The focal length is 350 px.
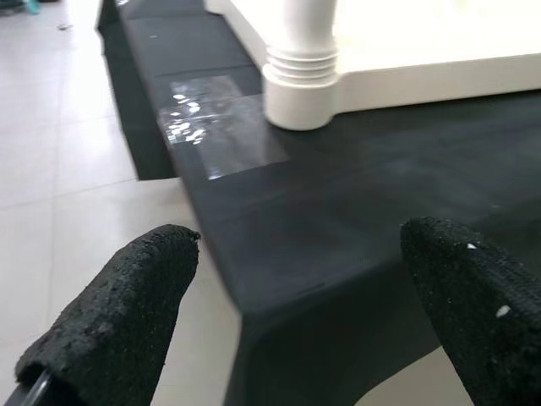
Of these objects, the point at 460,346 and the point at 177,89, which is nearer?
the point at 460,346

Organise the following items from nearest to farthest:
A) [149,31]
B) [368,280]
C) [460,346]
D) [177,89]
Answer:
[460,346]
[368,280]
[177,89]
[149,31]

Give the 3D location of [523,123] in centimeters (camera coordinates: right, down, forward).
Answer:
(18.7, -6.0, 25.6)

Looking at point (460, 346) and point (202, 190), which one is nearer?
point (460, 346)

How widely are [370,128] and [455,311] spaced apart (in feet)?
0.614

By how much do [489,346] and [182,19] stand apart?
468 millimetres

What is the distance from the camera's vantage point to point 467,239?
76 millimetres

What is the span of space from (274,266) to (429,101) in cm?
20.7

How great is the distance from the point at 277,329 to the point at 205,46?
309 mm

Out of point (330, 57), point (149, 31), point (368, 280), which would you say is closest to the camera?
point (368, 280)

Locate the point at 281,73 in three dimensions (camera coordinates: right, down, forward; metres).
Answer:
(0.005, -0.084, 0.221)

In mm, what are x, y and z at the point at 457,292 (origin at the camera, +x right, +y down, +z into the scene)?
(40, 19, 74)

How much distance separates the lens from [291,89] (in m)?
0.218

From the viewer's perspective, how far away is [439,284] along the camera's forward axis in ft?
0.266

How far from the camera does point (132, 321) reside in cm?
6.3

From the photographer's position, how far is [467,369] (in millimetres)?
71

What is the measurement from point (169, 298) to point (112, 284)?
0.020 m

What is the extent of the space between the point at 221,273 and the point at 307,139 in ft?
0.374

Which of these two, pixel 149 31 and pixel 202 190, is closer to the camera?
pixel 202 190

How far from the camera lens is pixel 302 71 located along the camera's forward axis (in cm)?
21.6

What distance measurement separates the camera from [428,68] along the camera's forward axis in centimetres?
26.1

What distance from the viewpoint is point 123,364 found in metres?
0.061

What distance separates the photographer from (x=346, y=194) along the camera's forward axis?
0.625 feet
